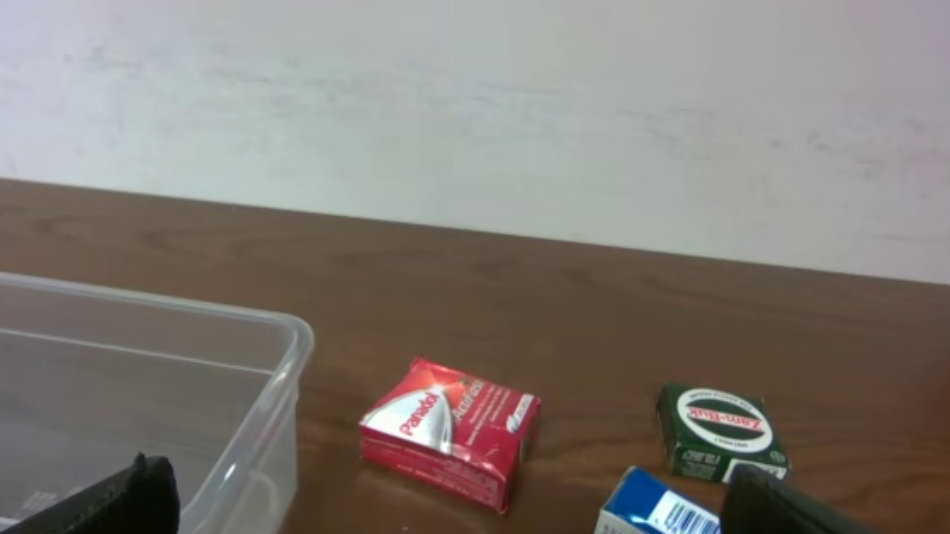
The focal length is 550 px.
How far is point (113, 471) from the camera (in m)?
0.29
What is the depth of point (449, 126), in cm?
54.9
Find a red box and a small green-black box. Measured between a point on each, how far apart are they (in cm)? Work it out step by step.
Red box: at (447, 427), depth ≈ 30.0 cm
Small green-black box: at (719, 434), depth ≈ 32.1 cm
Difference in the image plane ≈ 15.9 cm
Depth difference = 32.1 − 30.0 = 2.1 cm
Distance = √(difference in the image plane² + depth difference²) = √(15.9² + 2.1²) = 16.0 cm
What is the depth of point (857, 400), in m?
0.40
